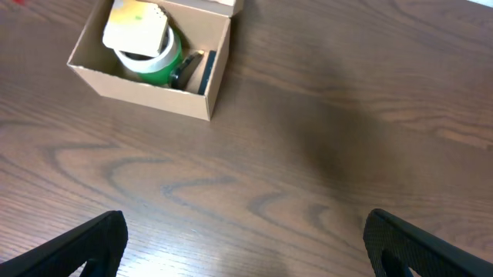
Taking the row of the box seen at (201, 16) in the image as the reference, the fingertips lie below it.
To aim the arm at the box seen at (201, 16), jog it 6.7 centimeters left and 8.1 centimeters up.
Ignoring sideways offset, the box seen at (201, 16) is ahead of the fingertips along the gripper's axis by 34.7 centimeters.
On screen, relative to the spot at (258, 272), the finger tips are higher.
